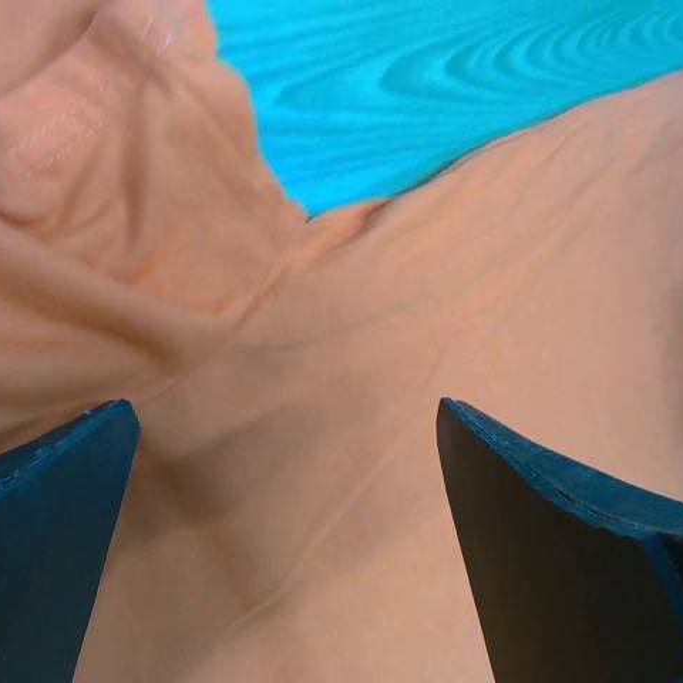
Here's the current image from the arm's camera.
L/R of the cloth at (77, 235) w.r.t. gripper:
left
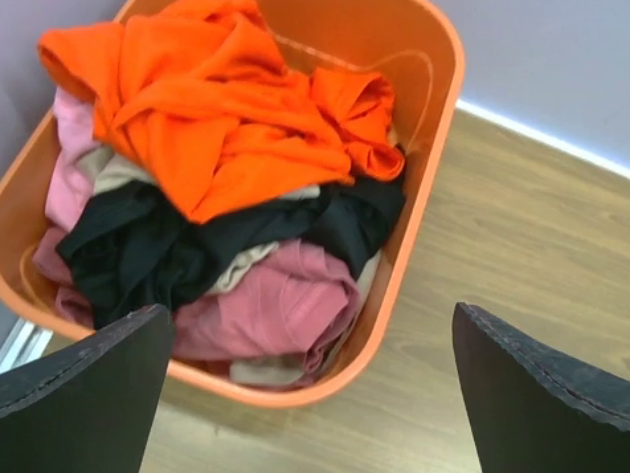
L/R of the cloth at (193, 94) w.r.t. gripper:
left
